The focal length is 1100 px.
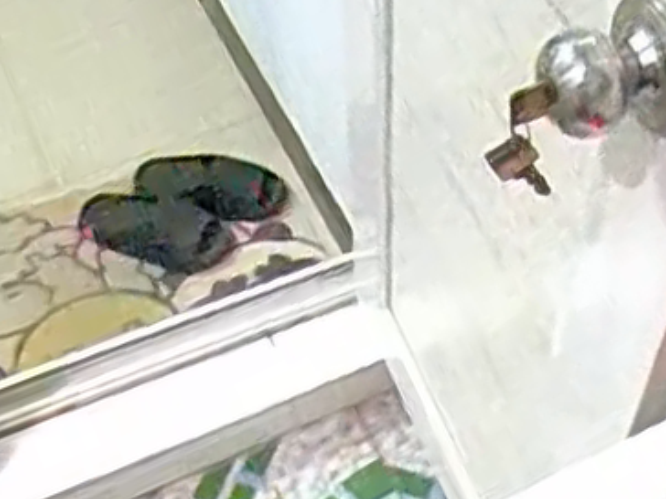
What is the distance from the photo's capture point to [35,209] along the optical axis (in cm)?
173.5

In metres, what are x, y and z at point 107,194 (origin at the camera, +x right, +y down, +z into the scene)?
(-0.357, -0.087, 1.743)

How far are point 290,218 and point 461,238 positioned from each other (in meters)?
0.402

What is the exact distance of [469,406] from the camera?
4.665 ft

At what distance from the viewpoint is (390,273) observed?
141.7 cm

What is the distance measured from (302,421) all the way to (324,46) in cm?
48.9

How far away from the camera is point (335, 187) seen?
4.784 ft

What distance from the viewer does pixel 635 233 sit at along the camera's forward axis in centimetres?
135.6

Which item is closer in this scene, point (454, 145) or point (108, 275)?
point (454, 145)

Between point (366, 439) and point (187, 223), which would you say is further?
point (187, 223)

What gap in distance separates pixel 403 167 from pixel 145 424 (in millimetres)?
459

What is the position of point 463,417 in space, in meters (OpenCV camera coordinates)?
(0.170, 0.218, 1.423)

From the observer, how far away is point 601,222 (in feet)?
4.473

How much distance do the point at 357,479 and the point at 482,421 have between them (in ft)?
0.583

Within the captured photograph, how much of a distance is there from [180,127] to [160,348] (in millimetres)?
513

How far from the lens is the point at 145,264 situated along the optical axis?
5.603 ft

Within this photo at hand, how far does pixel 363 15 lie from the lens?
4.414 ft

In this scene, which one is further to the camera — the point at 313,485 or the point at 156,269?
the point at 156,269

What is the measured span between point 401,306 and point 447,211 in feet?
0.451

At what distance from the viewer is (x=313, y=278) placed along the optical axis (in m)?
1.438

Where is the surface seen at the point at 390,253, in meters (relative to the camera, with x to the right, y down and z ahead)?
(0.075, 0.005, 1.420)
